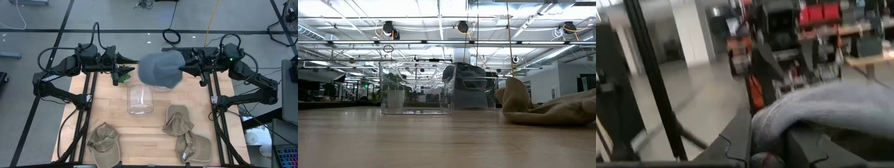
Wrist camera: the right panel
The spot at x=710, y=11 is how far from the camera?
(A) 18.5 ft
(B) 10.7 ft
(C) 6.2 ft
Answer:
A
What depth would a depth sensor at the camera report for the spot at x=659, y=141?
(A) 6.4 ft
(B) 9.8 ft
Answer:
B
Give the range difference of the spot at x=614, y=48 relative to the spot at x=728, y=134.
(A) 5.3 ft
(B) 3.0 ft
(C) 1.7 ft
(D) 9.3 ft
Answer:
D
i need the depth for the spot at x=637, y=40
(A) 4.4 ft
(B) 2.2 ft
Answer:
B
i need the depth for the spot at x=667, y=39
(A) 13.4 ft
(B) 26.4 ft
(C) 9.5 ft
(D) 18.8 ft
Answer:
D
